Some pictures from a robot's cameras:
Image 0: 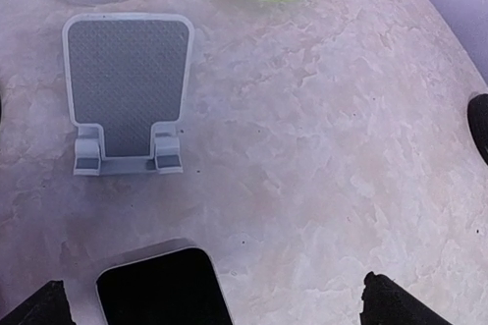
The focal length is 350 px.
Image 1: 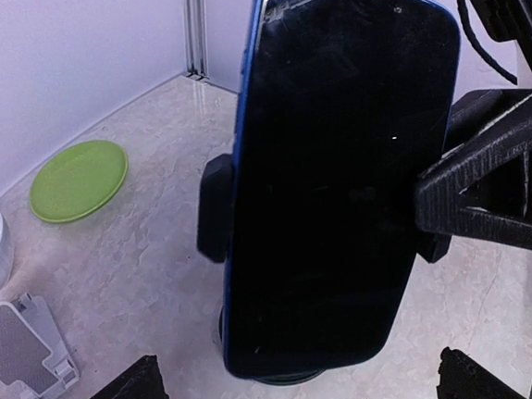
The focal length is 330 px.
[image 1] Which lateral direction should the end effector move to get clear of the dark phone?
Left
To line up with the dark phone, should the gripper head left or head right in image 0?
Left
